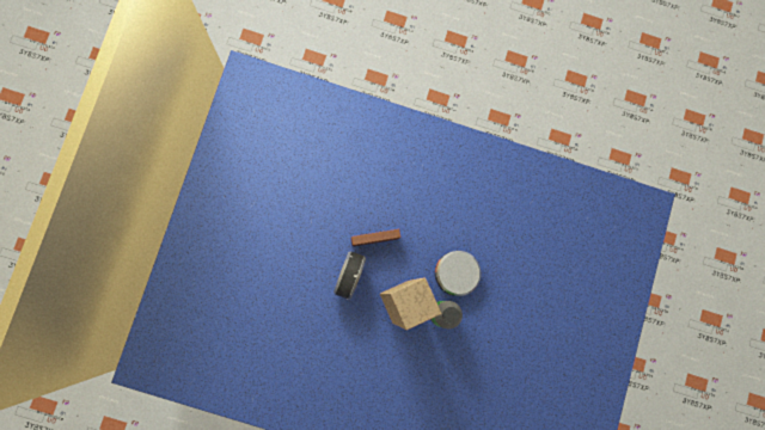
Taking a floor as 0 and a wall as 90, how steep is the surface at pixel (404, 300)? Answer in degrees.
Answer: 0
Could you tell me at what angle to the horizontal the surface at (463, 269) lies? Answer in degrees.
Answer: 0
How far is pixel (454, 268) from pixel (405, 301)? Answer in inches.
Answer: 9.5
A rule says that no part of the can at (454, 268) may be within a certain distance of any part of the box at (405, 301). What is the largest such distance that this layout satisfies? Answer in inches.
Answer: 1.9
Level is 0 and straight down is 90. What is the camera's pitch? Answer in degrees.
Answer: 82
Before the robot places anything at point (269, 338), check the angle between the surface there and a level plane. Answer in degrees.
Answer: 0
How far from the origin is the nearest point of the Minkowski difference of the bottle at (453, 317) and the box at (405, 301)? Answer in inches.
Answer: 0.6
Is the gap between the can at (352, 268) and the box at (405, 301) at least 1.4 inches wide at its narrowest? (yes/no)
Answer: yes
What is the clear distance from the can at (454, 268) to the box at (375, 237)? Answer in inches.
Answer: 3.4
